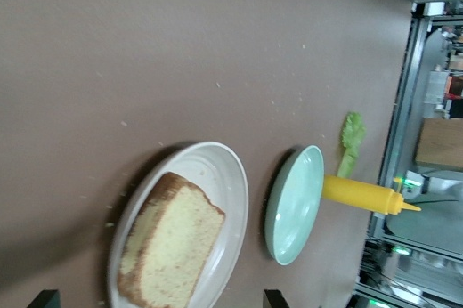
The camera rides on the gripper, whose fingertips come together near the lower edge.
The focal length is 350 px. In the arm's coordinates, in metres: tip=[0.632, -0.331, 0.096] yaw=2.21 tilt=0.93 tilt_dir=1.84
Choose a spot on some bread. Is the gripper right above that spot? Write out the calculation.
Bread: at (171, 244)
Spot straight below the gripper: (41, 226)
Offset right in the image ≈ 0.077 m
Offset up in the image ≈ -0.037 m
Image right, in the arm's axes = (cos(yaw), sin(yaw)) = (cos(2.21), sin(2.21)) = (-0.597, 0.803)
Image up, in the arm's axes = (-sin(yaw), cos(yaw)) = (-0.803, -0.597)
Move = offset right · image right + offset up · image up = 0.077 · (-0.597, 0.803) + (-0.037) · (-0.803, -0.597) = (-0.016, 0.084) m
Goal = tip + move = (0.632, -0.331) + (-0.016, 0.084) = (0.616, -0.247) m
Length of the move = √((-0.016)² + 0.084²) = 0.086 m
Lined up (within 0.02 m)? 0.086 ≥ 0.02, so no
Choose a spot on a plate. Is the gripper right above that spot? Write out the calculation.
Plate: at (231, 183)
Spot straight below the gripper: (41, 226)
Offset right in the image ≈ 0.208 m
Offset up in the image ≈ -0.041 m, ignoring height (the point only appears above the landing spot because of the viewpoint)
Image right, in the arm's axes = (cos(yaw), sin(yaw)) = (cos(2.21), sin(2.21)) = (-0.597, 0.803)
Image up, in the arm's axes = (-sin(yaw), cos(yaw)) = (-0.803, -0.597)
Move = offset right · image right + offset up · image up = 0.208 · (-0.597, 0.803) + (-0.041) · (-0.803, -0.597) = (-0.091, 0.192) m
Goal = tip + move = (0.632, -0.331) + (-0.091, 0.192) = (0.541, -0.139) m
Length of the move = √((-0.091)² + 0.192²) = 0.212 m
Lined up (within 0.02 m)? 0.212 ≥ 0.02, so no
